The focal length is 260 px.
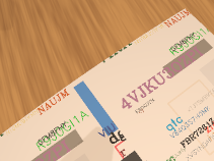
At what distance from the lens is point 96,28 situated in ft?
0.753

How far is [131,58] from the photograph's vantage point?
211 millimetres

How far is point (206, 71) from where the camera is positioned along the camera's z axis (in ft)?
0.647

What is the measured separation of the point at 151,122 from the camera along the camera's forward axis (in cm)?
18.6

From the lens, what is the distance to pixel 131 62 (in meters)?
0.210

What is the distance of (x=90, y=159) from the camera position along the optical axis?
181 mm
